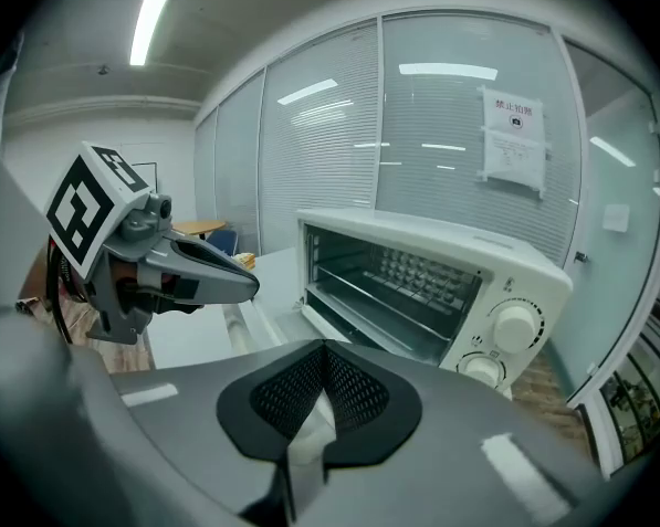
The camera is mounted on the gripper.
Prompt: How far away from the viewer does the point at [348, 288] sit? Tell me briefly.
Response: The depth of the point at [348, 288] is 16.7 in.

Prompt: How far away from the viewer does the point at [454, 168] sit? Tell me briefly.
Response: The depth of the point at [454, 168] is 23.4 in.

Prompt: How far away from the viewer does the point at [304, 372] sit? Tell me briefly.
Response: The depth of the point at [304, 372] is 3.1 in.

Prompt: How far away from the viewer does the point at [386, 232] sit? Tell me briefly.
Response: The depth of the point at [386, 232] is 7.4 in.

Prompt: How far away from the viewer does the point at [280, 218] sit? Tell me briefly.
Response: The depth of the point at [280, 218] is 50.8 in.

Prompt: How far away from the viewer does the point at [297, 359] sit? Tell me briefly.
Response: The depth of the point at [297, 359] is 3.1 in.

